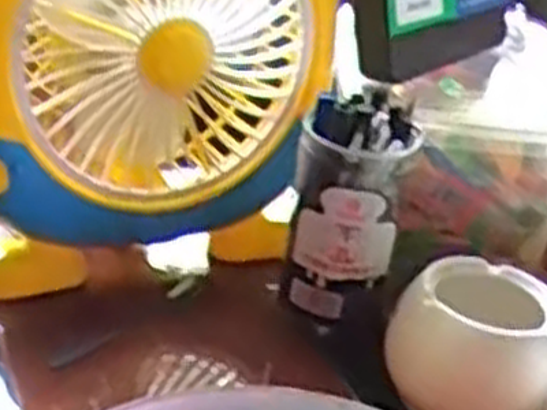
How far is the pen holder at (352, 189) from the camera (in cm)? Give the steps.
Endpoints: (375, 84), (313, 318)
Physical size ≈ 13.9 cm
Apparent size = sqrt((375 - 313)^2 + (318 - 84)^2) = 242 px
Focal length ≈ 1090 px
Distance = focal length * physical size / apparent size = 1090 * 13.9 / 242 = 62.6 cm
